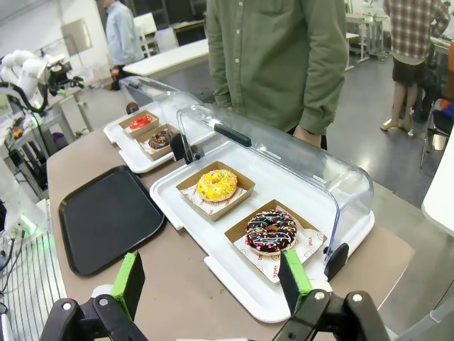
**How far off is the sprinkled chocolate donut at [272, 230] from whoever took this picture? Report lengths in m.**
It's 0.440 meters away.

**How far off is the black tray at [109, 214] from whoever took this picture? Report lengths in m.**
It's 0.608 meters away.

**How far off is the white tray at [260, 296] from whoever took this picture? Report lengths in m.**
It's 0.377 meters away.

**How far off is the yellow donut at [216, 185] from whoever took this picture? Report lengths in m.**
It's 0.568 meters away.

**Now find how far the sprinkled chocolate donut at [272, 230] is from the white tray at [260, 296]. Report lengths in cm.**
approx 11.8 centimeters

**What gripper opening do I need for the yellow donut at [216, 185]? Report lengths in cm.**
Close to 9.0 centimeters.

